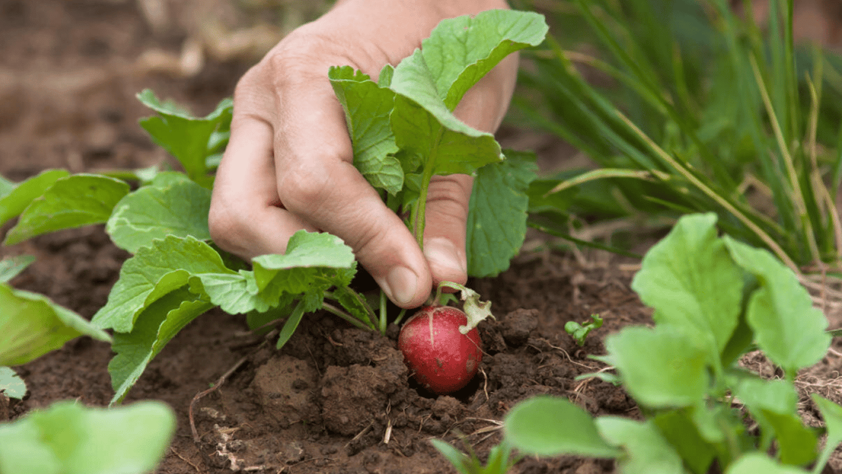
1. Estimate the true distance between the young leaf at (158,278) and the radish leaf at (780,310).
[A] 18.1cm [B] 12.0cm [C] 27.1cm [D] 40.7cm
A
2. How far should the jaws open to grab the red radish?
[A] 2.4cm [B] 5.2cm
A
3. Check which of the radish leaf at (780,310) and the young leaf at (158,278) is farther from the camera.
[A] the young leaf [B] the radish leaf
A
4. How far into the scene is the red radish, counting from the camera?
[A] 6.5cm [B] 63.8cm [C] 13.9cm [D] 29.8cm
D
